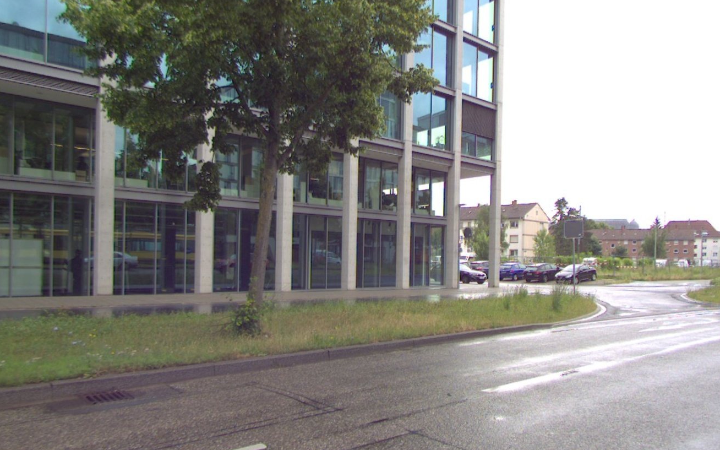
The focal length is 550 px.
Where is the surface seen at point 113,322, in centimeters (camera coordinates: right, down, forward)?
(-520, 198, 1128)

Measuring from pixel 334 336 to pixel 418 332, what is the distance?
167 centimetres

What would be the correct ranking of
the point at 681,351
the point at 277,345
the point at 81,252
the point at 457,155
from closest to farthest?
1. the point at 277,345
2. the point at 681,351
3. the point at 81,252
4. the point at 457,155

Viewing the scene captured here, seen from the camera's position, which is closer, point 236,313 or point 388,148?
point 236,313

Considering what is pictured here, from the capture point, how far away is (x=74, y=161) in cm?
2116

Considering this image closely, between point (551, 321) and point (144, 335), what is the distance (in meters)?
9.55

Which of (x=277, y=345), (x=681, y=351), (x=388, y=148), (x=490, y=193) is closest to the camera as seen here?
(x=277, y=345)

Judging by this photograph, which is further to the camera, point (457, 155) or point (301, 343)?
point (457, 155)

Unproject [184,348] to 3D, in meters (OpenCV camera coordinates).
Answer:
(-2.62, 1.77, 7.98)

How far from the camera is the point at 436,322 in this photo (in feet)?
39.2

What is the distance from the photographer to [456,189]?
31.2 m

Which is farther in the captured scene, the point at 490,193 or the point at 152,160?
the point at 490,193

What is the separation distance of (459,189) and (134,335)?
2423 centimetres

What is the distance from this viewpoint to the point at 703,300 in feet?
74.5

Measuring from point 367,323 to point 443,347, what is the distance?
277cm

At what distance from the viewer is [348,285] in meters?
25.7

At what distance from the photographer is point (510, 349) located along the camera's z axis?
30.8 feet

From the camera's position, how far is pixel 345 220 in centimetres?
2597

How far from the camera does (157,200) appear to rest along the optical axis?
21.5 m

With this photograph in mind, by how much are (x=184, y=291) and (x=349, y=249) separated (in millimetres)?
7741

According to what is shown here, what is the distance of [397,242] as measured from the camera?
2851 cm

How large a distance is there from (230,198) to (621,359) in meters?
18.3

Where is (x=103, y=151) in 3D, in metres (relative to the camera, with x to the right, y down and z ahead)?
(-8.75, -2.40, 18.51)
